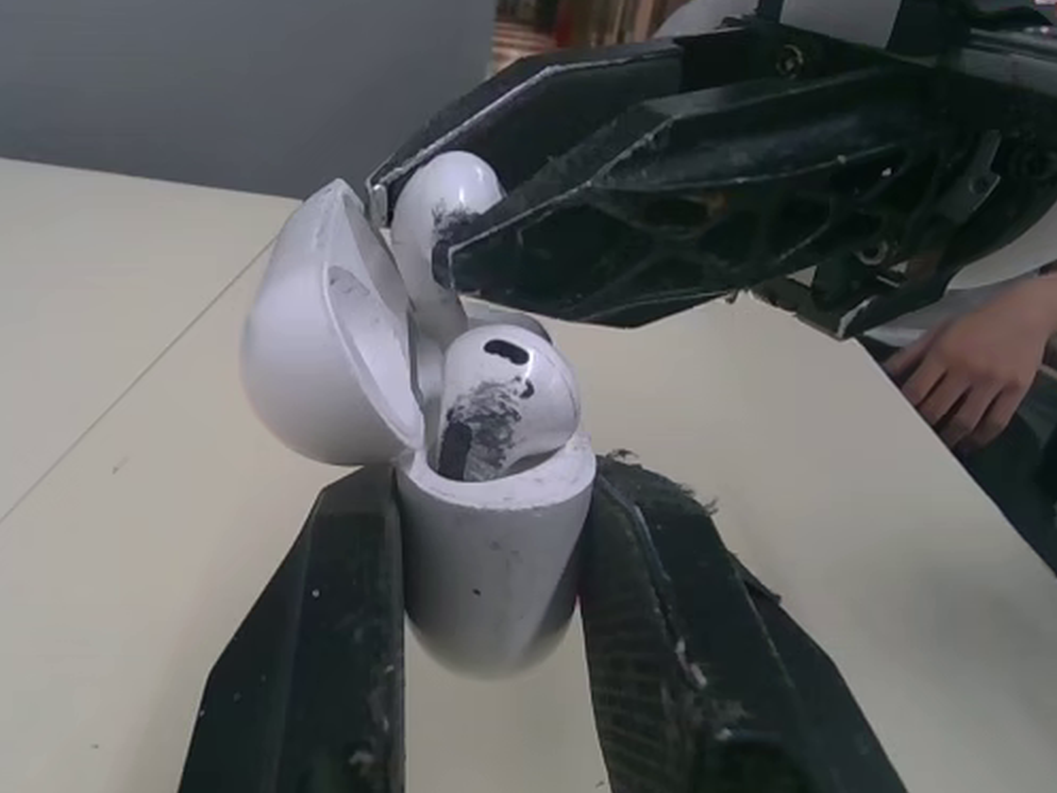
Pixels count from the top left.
With the lid as reference, answer right or left: where is the small earbud in the image?
right

Can you confirm whether the lid is wider than 3cm?
no

Is the small earbud more than 2.5cm wide from edge to edge?
no

